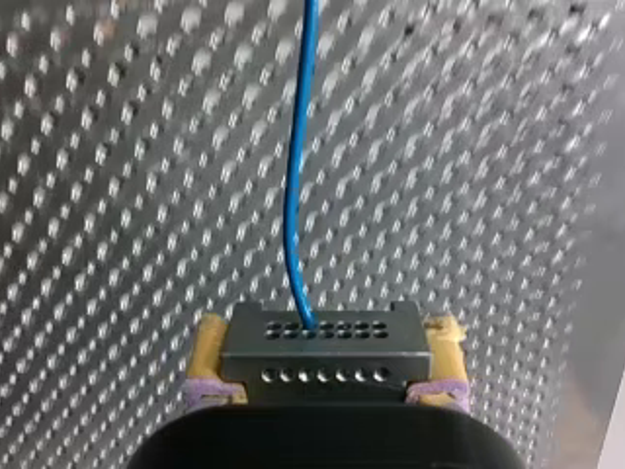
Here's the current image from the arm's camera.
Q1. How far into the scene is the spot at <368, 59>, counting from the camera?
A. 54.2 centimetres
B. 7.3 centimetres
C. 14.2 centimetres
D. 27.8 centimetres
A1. D

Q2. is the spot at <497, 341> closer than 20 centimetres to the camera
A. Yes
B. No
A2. B

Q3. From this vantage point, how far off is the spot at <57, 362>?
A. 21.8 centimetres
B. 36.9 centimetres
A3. B

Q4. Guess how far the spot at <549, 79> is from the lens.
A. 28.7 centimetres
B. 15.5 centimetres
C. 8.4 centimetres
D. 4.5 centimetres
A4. A

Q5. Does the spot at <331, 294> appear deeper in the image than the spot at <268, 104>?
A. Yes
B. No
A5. A

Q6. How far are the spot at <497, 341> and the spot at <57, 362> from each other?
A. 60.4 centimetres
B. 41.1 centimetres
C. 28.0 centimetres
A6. C

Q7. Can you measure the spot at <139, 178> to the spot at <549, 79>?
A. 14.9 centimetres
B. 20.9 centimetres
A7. B

